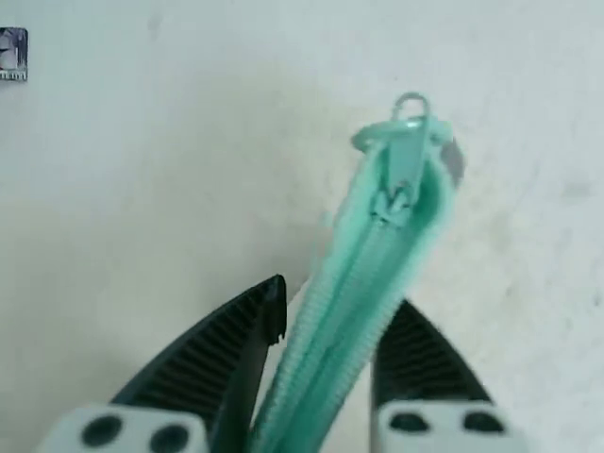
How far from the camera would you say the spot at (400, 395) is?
Roughly 8.7 cm.
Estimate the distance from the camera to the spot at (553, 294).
Its depth is about 28.2 cm.
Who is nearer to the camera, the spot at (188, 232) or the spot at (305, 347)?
The spot at (305, 347) is nearer the lens.
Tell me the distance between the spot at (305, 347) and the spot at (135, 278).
Around 26.4 cm, point to point.
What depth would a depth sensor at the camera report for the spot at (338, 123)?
Depth: 31.8 cm.
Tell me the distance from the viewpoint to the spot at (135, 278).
34.0 cm from the camera.
